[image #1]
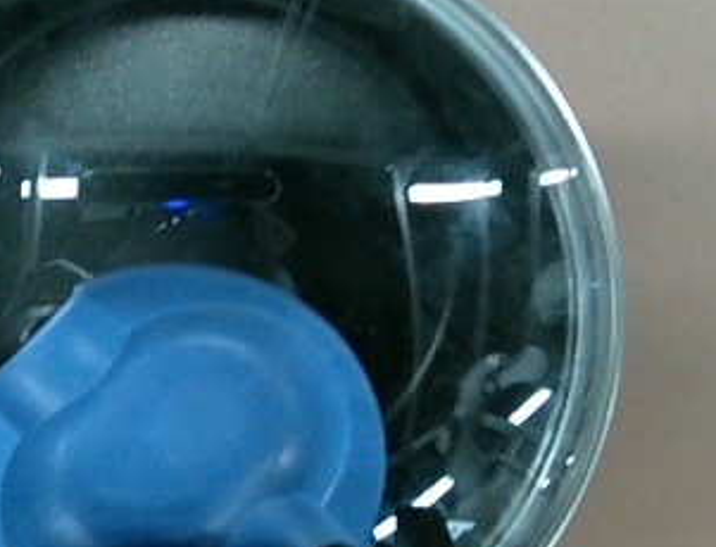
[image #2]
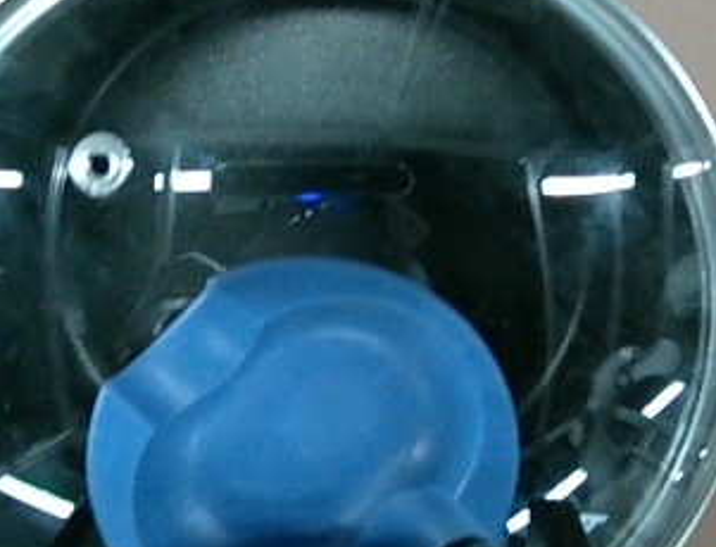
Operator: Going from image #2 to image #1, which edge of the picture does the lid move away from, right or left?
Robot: right
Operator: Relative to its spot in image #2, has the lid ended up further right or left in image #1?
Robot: left
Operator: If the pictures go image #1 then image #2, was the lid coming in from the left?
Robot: yes
